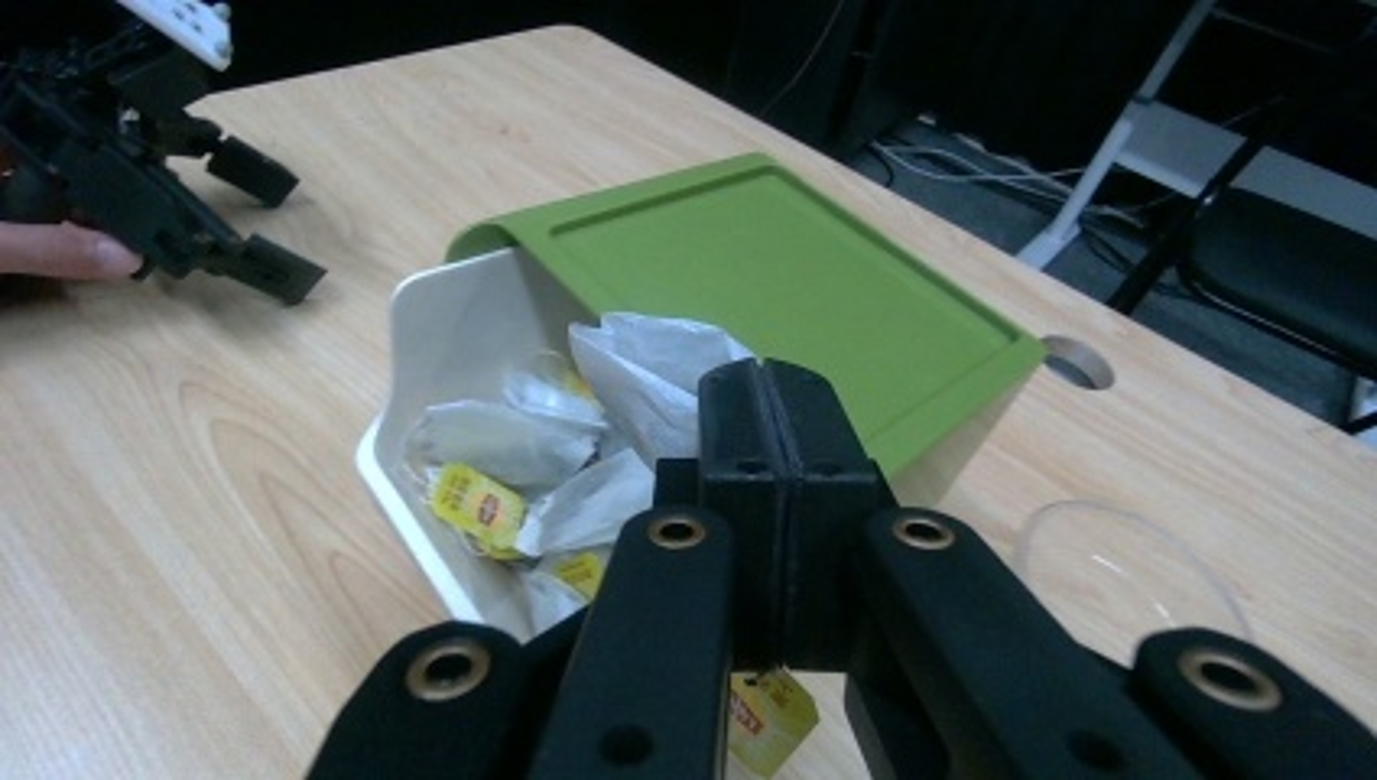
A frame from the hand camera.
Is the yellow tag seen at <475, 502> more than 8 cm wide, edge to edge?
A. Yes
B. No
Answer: B.
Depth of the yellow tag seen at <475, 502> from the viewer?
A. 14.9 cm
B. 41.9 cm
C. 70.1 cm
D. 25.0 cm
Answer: D.
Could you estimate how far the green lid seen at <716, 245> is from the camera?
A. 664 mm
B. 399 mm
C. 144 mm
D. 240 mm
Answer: D.
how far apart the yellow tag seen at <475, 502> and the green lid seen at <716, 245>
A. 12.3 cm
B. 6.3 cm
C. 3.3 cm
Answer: A.
